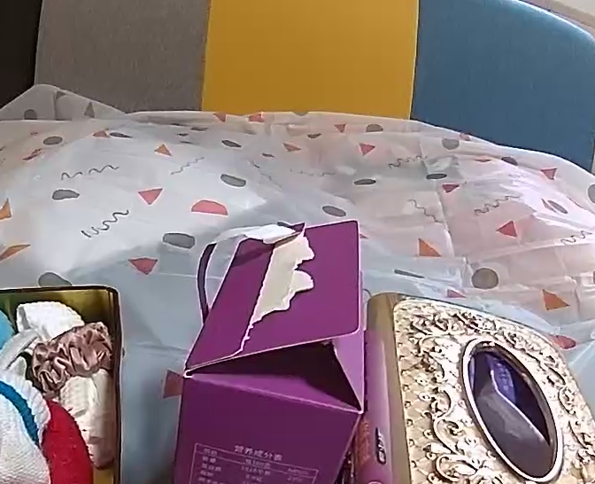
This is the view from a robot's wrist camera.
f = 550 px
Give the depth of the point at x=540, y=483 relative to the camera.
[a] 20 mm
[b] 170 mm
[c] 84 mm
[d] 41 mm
[b] 170 mm
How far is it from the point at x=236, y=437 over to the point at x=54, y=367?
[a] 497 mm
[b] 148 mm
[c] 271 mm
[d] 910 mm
[b] 148 mm
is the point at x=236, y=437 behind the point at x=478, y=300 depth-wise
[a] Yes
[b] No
[b] No
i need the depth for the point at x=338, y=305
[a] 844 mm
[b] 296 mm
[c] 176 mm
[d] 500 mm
[c] 176 mm
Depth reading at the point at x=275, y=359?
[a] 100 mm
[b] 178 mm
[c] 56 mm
[b] 178 mm
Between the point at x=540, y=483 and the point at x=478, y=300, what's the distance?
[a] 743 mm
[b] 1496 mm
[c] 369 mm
[c] 369 mm
